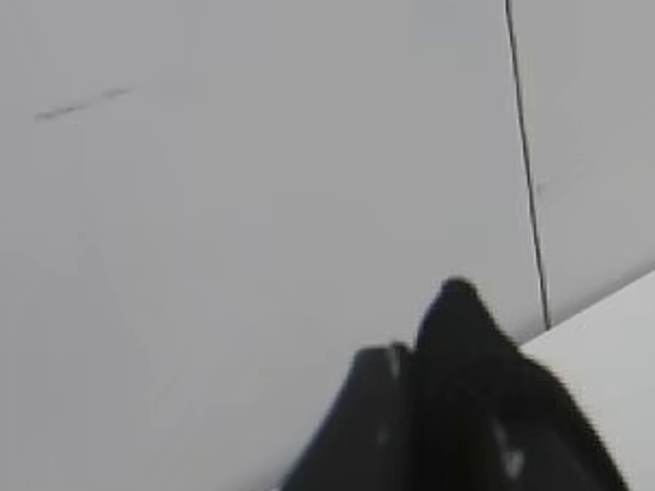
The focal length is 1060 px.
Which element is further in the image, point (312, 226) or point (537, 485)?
point (312, 226)

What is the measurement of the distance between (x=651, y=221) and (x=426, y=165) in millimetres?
219

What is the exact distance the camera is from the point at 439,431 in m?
0.099

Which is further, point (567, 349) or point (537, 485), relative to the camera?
point (567, 349)

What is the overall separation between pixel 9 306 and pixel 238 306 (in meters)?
0.124

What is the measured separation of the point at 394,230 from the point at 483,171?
75 millimetres

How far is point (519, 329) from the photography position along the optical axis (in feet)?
2.380

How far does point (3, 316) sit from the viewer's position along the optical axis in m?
0.538

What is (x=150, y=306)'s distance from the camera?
577mm

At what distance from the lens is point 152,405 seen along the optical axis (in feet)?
1.946

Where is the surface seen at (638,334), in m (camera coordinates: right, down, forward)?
(0.207, 0.059, 0.702)

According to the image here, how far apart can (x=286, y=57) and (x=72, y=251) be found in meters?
0.152

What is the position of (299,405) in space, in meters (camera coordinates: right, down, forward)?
(-0.016, 0.094, 0.644)

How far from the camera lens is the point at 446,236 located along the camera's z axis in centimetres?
67.4

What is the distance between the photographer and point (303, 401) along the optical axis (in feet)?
2.117

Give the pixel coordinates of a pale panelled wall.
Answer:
(154, 89)

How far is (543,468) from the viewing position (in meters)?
0.092
